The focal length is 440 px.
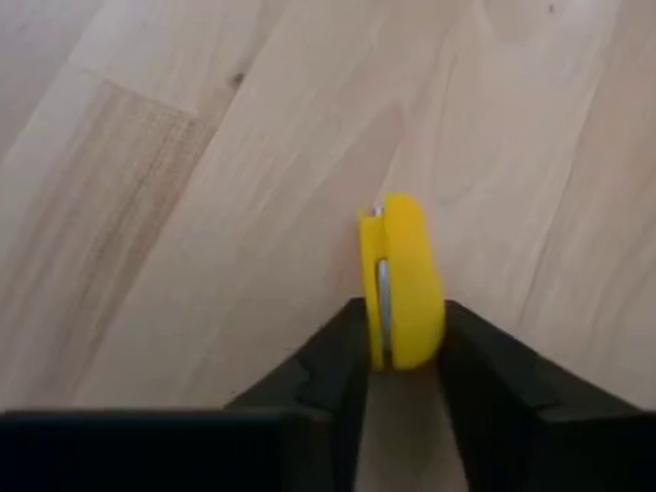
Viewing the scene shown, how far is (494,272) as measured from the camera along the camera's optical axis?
0.11 meters

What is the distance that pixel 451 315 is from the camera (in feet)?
0.31

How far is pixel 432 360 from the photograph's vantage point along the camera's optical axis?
0.345 ft

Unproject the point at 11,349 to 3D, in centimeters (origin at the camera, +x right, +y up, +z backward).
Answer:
(-7.3, -2.4, -10.8)

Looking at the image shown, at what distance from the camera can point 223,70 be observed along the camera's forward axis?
0.398 feet

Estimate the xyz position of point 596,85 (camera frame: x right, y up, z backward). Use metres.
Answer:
(0.076, 0.045, -0.119)

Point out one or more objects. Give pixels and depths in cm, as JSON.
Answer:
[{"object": "stapler", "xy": [401, 279], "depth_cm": 9.7}]

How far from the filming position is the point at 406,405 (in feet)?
0.34

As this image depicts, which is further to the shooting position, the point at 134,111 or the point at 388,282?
the point at 134,111

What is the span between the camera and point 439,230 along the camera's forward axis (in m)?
0.11

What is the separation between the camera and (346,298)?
0.11m

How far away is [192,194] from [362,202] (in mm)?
43

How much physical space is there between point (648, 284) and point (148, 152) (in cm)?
13.3

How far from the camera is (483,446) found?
75 mm

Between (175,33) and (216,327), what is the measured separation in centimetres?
8.0

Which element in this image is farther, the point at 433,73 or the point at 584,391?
the point at 433,73

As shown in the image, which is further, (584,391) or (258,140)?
(258,140)

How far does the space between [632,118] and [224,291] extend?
120 mm
